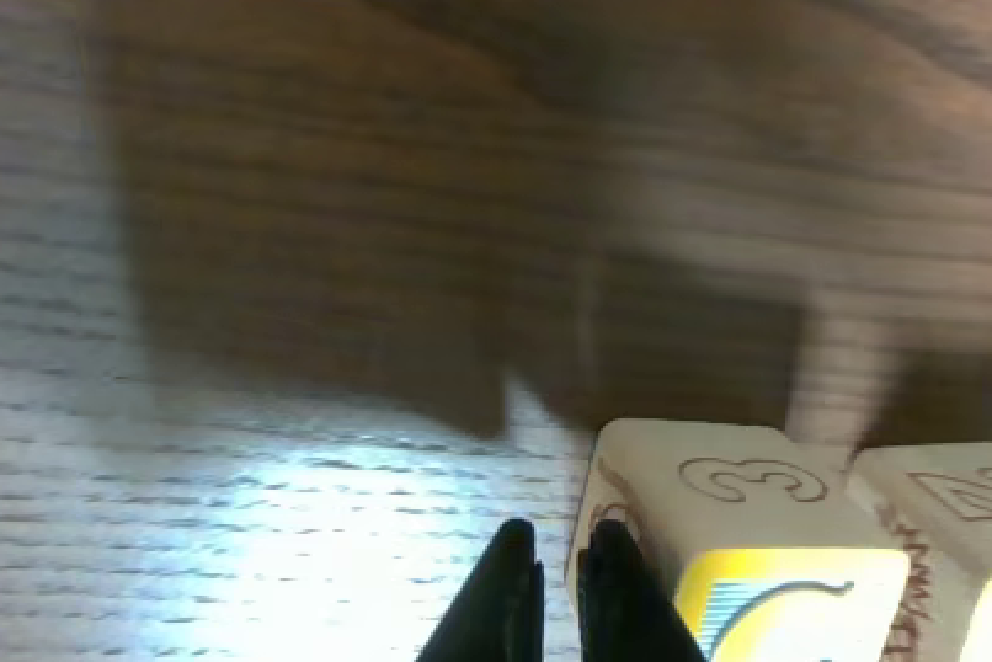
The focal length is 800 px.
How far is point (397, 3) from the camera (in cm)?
8.9
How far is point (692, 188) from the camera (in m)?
0.10
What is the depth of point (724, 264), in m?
0.11
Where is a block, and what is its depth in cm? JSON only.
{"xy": [781, 569], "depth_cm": 8.9}
